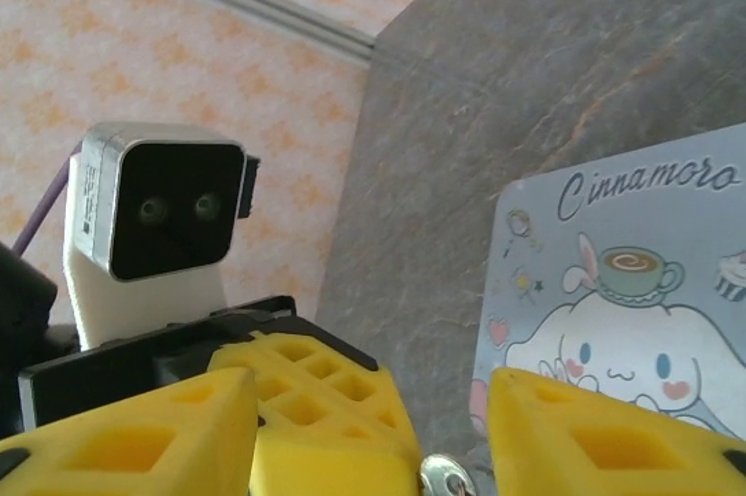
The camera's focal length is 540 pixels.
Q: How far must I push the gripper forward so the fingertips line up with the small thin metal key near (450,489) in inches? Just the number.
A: 0.3
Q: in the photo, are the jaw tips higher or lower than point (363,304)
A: lower
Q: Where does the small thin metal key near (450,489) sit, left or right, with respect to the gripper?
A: right
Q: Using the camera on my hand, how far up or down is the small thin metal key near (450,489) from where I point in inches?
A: 1.4 down
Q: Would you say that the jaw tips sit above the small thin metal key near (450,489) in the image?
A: yes
